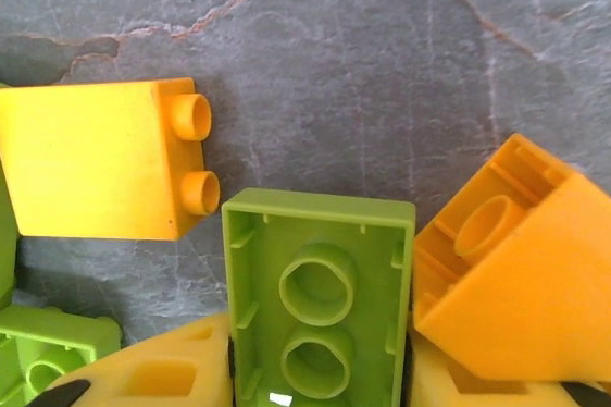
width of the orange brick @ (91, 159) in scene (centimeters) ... 4.1
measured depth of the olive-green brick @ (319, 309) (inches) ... 3.2
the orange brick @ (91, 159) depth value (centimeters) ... 8.3
